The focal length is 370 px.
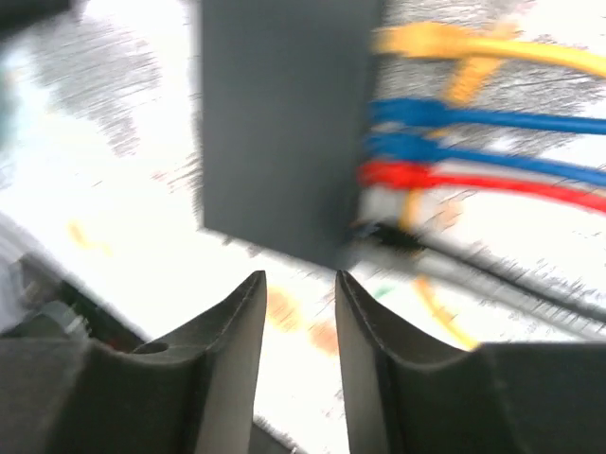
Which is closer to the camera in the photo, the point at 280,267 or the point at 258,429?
the point at 280,267

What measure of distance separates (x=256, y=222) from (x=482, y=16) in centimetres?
14.8

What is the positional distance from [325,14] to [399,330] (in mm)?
139

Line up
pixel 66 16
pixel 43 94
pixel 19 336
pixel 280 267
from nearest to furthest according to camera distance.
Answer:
pixel 280 267 < pixel 66 16 < pixel 43 94 < pixel 19 336

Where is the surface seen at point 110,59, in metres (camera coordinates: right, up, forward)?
(-0.139, 0.124, 0.265)

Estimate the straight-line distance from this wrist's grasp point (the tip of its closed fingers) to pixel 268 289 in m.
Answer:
0.119

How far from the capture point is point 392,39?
15.8cm

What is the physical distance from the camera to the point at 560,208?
0.543ft

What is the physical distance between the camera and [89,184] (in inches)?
12.74

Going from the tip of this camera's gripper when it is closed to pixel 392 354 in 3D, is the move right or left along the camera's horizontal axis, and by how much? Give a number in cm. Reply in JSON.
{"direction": "right", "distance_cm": 1.8}

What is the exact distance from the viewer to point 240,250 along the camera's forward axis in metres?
0.264

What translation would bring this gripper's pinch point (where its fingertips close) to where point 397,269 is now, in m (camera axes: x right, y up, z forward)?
(0.051, -0.001, 0.046)

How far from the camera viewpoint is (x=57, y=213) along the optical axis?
36.4cm

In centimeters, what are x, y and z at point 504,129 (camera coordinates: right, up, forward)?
(9.0, 4.6, 16.6)

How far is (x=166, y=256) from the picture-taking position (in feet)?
1.001

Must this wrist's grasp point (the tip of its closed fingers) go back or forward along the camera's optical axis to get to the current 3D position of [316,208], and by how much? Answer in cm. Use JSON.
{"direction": "forward", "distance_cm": 4.5}

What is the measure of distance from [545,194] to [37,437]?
7.43 inches

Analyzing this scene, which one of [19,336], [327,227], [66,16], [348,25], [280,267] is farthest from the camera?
[19,336]

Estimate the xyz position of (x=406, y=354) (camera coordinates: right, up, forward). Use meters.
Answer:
(0.019, -0.023, 0.069)

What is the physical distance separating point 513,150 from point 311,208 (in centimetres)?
9.8

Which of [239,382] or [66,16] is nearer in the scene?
[239,382]

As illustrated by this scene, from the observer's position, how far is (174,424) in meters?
0.056

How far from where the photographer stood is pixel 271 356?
0.284 m

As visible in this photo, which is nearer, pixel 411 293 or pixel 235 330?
pixel 235 330

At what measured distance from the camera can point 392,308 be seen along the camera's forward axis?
0.222 meters

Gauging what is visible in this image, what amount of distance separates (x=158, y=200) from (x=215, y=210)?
84 millimetres

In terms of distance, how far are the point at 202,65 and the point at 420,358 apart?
0.190m
